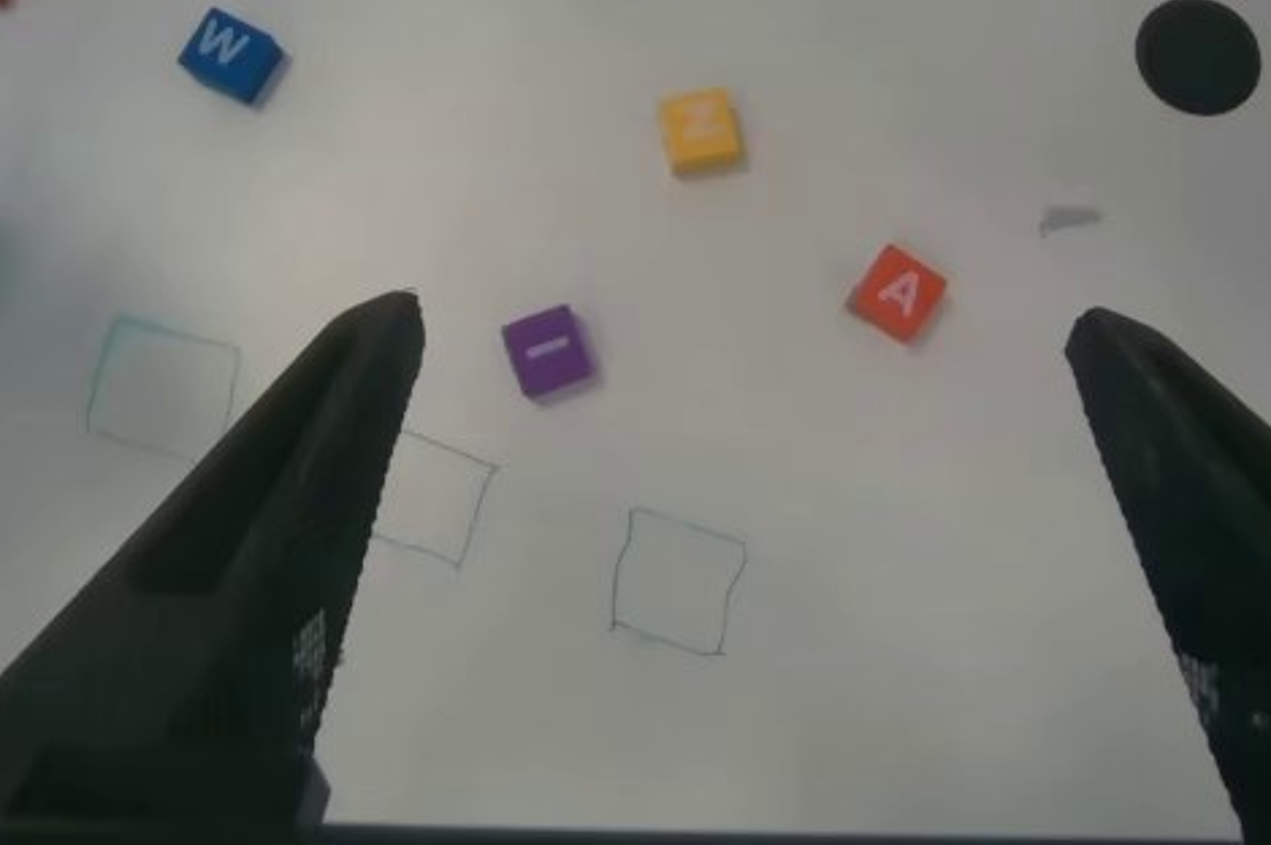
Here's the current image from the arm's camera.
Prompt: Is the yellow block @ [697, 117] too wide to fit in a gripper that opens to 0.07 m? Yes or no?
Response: no

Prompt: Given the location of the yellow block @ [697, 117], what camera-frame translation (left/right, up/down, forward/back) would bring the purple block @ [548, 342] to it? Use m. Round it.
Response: right: 0.06 m / up: 0.10 m / forward: 0.02 m

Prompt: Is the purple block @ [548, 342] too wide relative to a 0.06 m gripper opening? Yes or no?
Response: no

